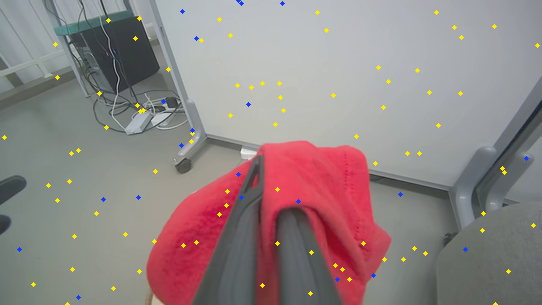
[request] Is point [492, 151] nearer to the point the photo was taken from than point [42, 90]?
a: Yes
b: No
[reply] a
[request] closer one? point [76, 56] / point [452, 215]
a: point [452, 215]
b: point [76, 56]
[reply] a
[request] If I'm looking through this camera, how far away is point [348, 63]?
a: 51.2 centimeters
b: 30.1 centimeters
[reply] a
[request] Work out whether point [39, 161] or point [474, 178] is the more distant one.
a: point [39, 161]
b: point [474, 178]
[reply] a
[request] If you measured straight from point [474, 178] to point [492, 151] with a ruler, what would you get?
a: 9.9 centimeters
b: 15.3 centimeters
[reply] a
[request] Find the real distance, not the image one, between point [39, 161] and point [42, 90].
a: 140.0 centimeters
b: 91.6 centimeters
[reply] a
